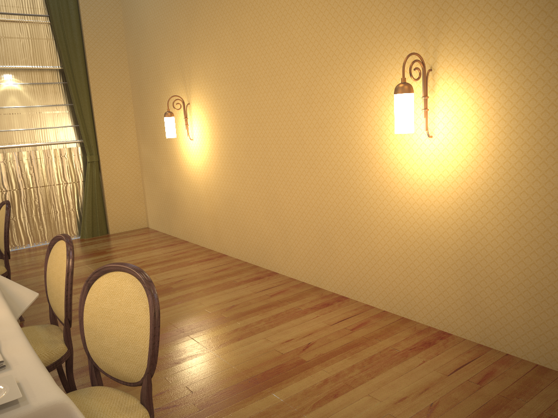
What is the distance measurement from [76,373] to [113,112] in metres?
4.53

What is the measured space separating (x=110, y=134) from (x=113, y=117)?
230 millimetres

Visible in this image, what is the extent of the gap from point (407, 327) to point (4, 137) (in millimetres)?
5499

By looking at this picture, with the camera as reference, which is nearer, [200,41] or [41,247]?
[200,41]

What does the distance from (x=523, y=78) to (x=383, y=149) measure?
3.40 ft

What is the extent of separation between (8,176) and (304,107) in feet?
14.1

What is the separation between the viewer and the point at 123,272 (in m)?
1.83

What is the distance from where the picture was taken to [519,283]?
2738 mm

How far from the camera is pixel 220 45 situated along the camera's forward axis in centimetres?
480

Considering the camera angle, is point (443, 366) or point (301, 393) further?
point (443, 366)

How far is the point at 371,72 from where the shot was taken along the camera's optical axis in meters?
3.34

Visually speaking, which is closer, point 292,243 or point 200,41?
point 292,243

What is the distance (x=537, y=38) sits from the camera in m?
2.45

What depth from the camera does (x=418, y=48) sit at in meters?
3.01

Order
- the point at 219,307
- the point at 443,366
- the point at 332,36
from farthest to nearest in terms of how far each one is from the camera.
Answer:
the point at 219,307 → the point at 332,36 → the point at 443,366

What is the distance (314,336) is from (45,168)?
4.82m

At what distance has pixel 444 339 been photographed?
309 cm

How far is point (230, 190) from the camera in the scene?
5.10 metres

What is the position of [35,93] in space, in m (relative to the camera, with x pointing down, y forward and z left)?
(-1.50, 6.30, 3.18)

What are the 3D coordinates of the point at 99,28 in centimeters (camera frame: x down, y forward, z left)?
(-242, 648, 241)

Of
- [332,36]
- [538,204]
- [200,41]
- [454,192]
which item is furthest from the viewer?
[200,41]

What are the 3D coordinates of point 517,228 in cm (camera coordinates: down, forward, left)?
(11, 269, -133)

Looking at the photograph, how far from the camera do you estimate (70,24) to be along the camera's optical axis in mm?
6277
